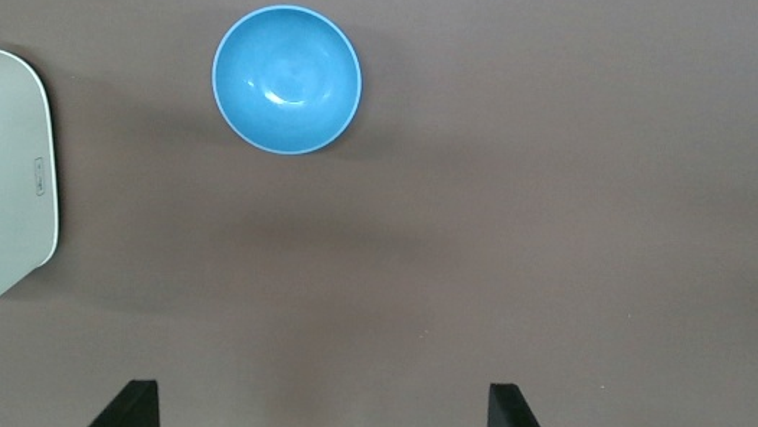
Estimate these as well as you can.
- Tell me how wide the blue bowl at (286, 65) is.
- 13.6 centimetres
